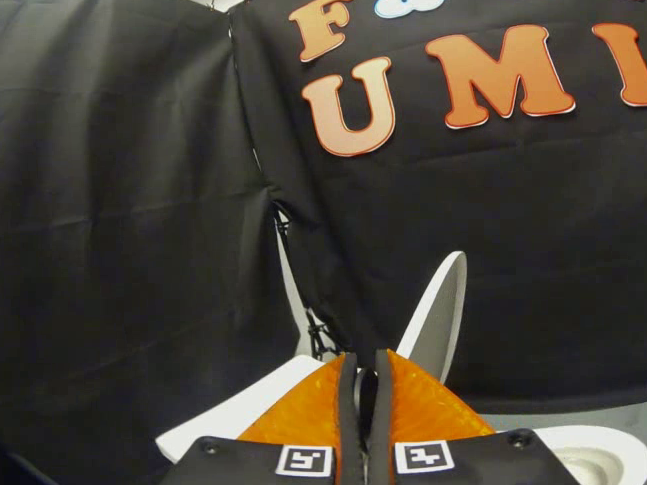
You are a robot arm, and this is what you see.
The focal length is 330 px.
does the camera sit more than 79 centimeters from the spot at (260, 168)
yes
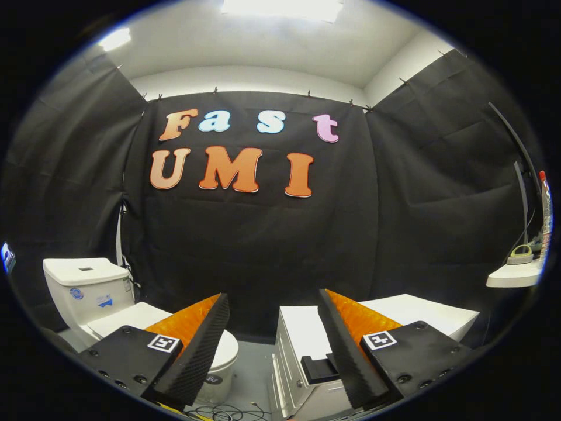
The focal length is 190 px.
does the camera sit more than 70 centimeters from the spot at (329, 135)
yes
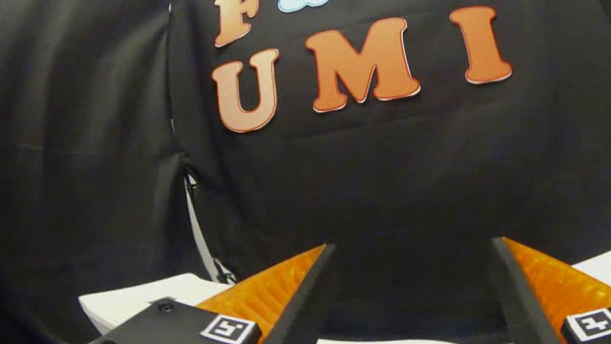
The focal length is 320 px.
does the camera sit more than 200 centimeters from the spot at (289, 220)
no
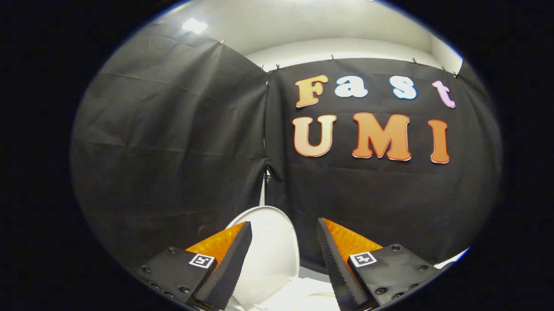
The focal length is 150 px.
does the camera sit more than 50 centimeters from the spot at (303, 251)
yes
